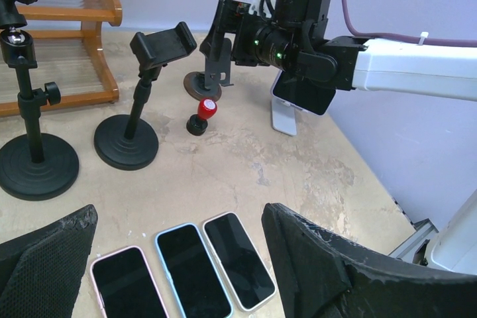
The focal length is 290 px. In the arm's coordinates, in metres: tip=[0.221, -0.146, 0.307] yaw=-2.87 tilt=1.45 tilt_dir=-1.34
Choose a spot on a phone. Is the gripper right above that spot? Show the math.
Phone: pixel (193, 276)
Going straight down, the gripper lands at: (115, 299)
Gap right in the picture ≈ 0.107 m
Gap up in the picture ≈ 0.038 m
Picture right, in the arm's axes = (cos(yaw), sin(yaw)) = (cos(-2.87), sin(-2.87)) = (-0.963, -0.268)
Picture up, in the arm's axes = (-sin(yaw), cos(yaw)) = (0.268, -0.963)
Move = gap right × picture right + gap up × picture up = 0.107 × (-0.963, -0.268) + 0.038 × (0.268, -0.963) = (-0.093, -0.065) m
Goal = tip + move = (0.221, -0.146) + (-0.093, -0.065) = (0.128, -0.211) m
Length of the move = √((-0.093)² + (-0.065)²) = 0.113 m
Lined up (within 0.02 m)? 0.113 ≥ 0.02, so no
